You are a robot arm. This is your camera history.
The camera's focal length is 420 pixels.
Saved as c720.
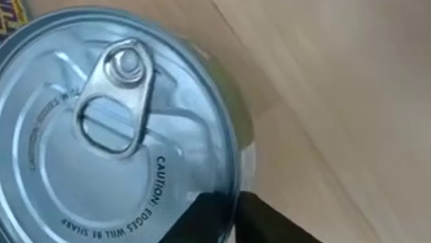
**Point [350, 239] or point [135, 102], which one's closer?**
point [135, 102]

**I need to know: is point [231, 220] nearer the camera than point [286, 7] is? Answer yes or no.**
yes

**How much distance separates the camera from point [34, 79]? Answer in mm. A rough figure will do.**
106 mm

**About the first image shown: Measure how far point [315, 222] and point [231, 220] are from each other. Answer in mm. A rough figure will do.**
39 mm

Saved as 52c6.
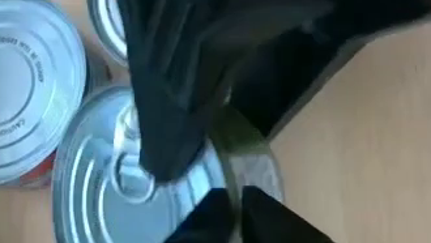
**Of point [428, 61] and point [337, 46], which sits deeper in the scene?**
point [428, 61]

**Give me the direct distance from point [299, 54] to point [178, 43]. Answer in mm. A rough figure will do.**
49 mm

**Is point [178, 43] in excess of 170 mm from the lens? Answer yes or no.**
no

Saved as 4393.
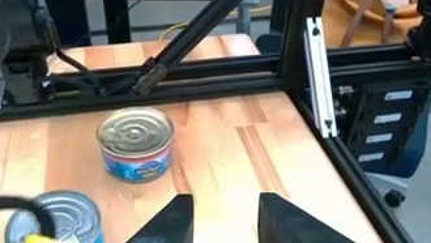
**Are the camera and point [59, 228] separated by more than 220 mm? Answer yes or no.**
yes

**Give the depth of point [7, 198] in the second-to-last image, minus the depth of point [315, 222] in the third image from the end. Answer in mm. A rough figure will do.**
55 mm

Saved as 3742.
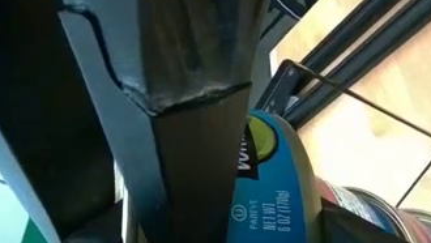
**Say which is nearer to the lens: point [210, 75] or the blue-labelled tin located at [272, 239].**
point [210, 75]

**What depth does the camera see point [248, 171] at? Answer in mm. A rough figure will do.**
94 mm

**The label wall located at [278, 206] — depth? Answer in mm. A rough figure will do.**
91 mm

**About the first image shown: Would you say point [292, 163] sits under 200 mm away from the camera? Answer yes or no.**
yes

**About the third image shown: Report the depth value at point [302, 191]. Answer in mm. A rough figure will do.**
470 mm

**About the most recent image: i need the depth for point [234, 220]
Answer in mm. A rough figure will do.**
88 mm

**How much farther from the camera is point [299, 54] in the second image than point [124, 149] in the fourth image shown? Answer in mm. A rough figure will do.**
63 mm

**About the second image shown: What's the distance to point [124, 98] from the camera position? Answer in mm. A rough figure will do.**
124 mm

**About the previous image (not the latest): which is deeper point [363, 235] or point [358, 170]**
point [358, 170]

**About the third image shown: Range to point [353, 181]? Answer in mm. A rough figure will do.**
482 mm

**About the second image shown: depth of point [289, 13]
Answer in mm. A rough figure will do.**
87 mm

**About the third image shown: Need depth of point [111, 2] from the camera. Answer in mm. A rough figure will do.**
822 mm

